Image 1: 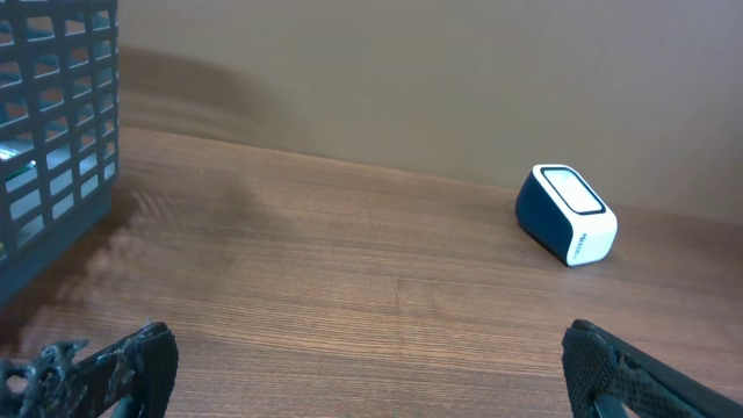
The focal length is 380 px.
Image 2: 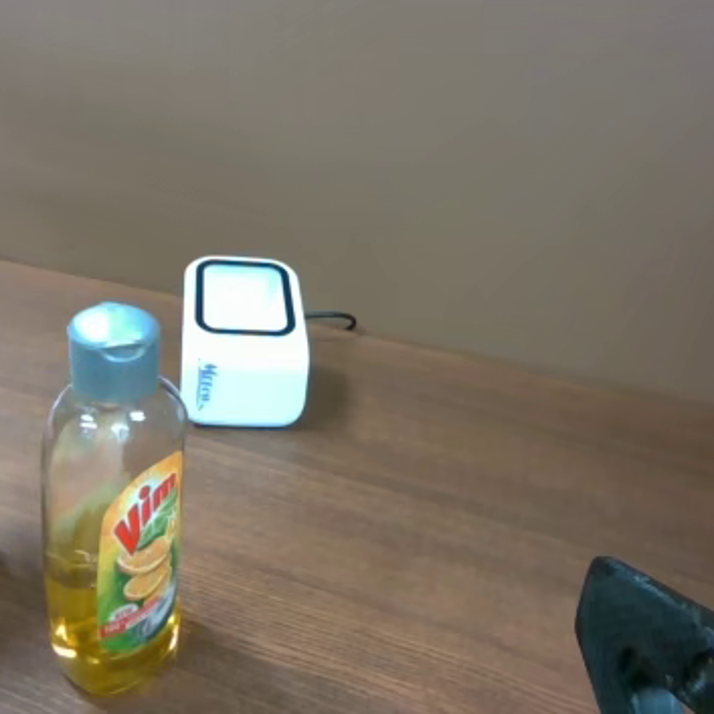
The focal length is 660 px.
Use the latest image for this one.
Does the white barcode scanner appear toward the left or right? left
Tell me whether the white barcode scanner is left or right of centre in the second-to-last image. right
